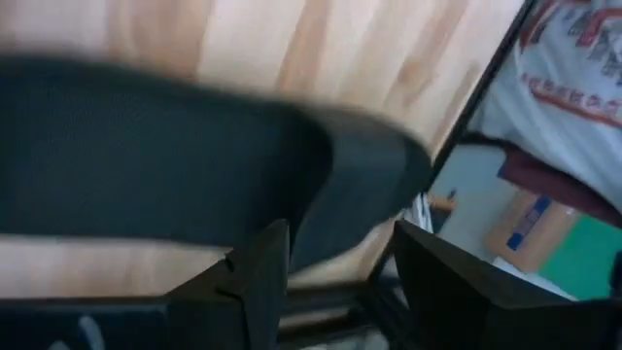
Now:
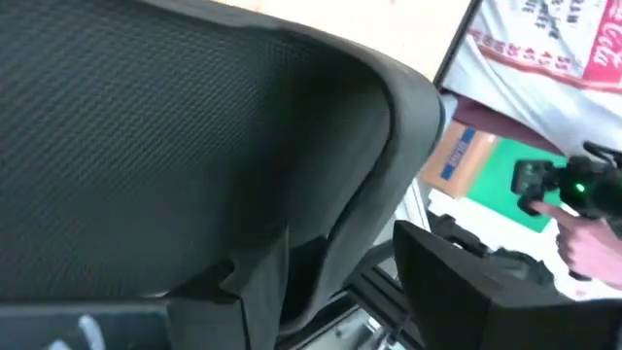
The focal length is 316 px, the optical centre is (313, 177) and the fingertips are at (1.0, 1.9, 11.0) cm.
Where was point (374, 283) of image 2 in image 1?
[386, 304]
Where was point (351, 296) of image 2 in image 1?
[364, 312]
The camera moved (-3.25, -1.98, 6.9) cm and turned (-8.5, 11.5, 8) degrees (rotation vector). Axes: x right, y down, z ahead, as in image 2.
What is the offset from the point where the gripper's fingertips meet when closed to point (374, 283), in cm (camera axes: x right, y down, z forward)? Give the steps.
In image 1: (386, 304)
Lens distortion: small
Without the rotation = (386, 304) rotated by (8.5, -11.5, -8) degrees = (332, 243)
Parallax in x = 332 - 374 = -42 px
Pixels from centre = 332 - 313 = 19 px
Depth = (focal length × move right - pixels from centre × move ahead) / parallax = (316 × (-3.25) - 19 × 6.9) / (-42) = (-1027 - 131.1) / (-42) = -1158.1 / (-42) = 27.6 cm
Right of the camera = (x - centre x) × depth / focal length = (374 - 313) × 27.6 / 316 = 5.3 cm
Down from the camera = (y - centre y) × depth / focal length = (283 - 177) × 27.6 / 316 = 9.3 cm
From the fingertips = (right, down, depth) - fingertips = (5.3, 9.3, 27.6) - (1.0, 1.9, 11.0) = (4.3, 7.4, 16.6) cm
Would closing now pinch that exact spot? no
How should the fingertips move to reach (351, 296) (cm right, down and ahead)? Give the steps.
In image 1: (364, 312)
Lens distortion: small
Without the rotation = (364, 312) rotated by (8.5, -11.5, -8) degrees = (313, 254)
Parallax in y = 254 - 296 = -42 px
Pixels from centre = 254 - 177 = 77 px
Depth = (focal length × move down - pixels from centre × move ahead) / parallax = (316 × (-1.98) - 77 × 6.9) / (-42) = (-625.68 - 531.3) / (-42) = -1156.98 / (-42) = 27.5 cm
Right of the camera = (x - centre x) × depth / focal length = (351 - 313) × 27.5 / 316 = 3.3 cm
Down from the camera = (y - centre y) × depth / focal length = (296 - 177) × 27.5 / 316 = 10.4 cm
From the fingertips = (right, down, depth) - fingertips = (3.3, 10.4, 27.5) - (1.0, 1.9, 11.0) = (2.3, 8.5, 16.5) cm
Would closing now pinch that exact spot? no
